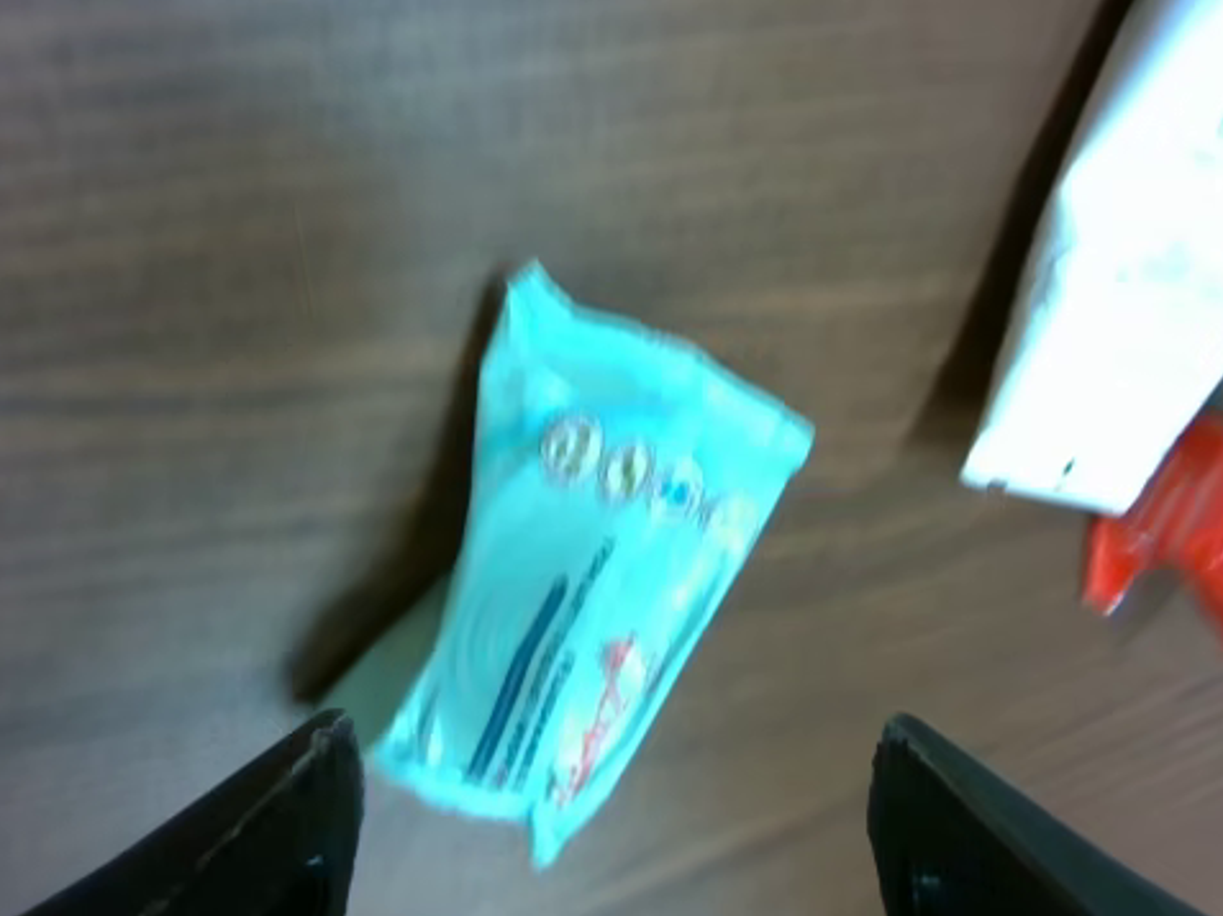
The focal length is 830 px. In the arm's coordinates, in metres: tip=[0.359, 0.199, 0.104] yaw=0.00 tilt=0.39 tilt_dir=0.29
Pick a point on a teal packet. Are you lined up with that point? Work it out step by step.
Teal packet: at (639, 455)
Going straight down, the gripper lands at: (461, 500)
Error right in the picture ≈ 0.035 m
Error up in the picture ≈ 0.009 m
Picture right, in the arm's axes = (cos(yaw), sin(yaw)) = (cos(0.00), sin(0.00)) = (1.000, 0.000)
Picture up, in the arm's axes = (-sin(yaw), cos(yaw)) = (0.000, 1.000)
Move = error right × picture right + error up × picture up = 0.035 × (1.000, 0.000) + 0.009 × (0.000, 1.000) = (0.035, 0.009) m
Goal = tip + move = (0.359, 0.199) + (0.035, 0.009) = (0.394, 0.208) m
Length of the move = √(0.035² + 0.009²) = 0.036 m
Lined up (within 0.02 m)? 0.036 ≥ 0.02, so no
